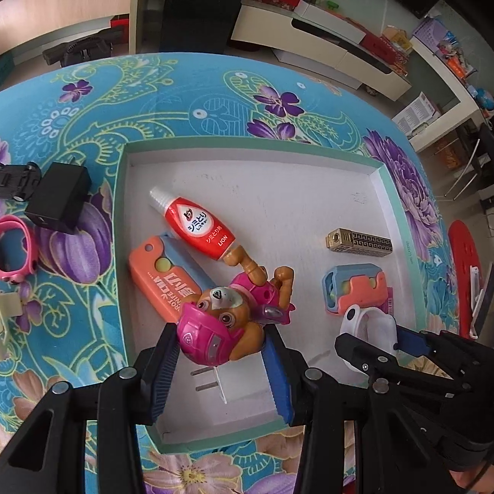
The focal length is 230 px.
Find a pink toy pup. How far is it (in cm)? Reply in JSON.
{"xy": [225, 323], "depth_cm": 10.4}
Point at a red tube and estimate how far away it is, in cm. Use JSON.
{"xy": [194, 224], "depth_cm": 15.9}
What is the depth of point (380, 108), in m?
1.10
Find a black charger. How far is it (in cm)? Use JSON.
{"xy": [59, 201], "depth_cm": 13.9}
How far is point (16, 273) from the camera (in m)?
0.13
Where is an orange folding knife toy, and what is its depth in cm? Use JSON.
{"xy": [167, 281], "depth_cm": 14.7}
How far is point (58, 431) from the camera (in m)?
0.04
